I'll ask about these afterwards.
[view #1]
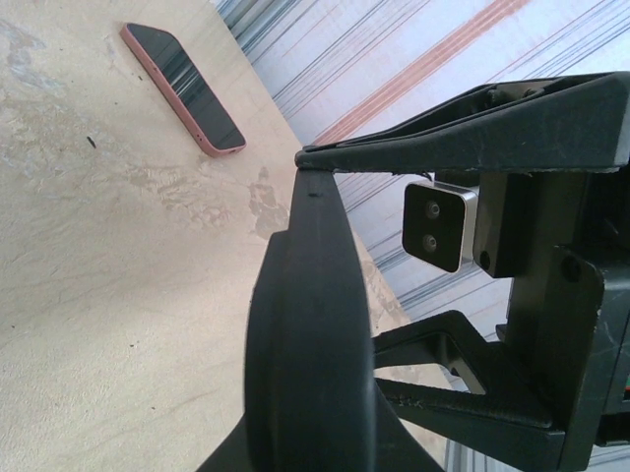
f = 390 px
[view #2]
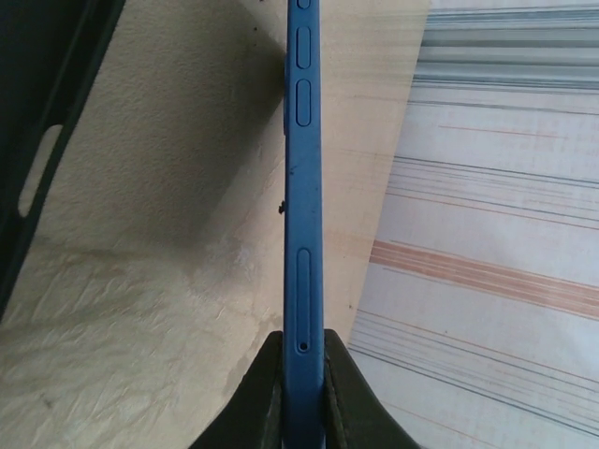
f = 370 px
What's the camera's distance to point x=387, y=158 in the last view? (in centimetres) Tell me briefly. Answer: It's roughly 35.1 centimetres from the lens.
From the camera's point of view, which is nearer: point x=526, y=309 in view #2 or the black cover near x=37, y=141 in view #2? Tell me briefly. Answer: It's the black cover near x=37, y=141 in view #2.
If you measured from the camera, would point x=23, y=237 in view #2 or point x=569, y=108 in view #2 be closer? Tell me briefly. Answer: Point x=23, y=237 in view #2.
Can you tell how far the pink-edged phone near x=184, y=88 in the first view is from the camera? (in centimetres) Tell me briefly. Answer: 37.9 centimetres.
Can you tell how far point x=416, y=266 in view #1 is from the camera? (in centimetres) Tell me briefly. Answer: 62.8 centimetres or so.
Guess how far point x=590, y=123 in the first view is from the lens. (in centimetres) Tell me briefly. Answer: Estimated at 8.5 centimetres.
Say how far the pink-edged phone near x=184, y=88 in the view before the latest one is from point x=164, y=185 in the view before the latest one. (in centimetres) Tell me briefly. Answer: Best guess: 13.3 centimetres.
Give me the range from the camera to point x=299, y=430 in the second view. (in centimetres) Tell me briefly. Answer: That's 6.7 centimetres.
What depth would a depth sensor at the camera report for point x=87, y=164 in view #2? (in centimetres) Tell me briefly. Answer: Approximately 8.3 centimetres.
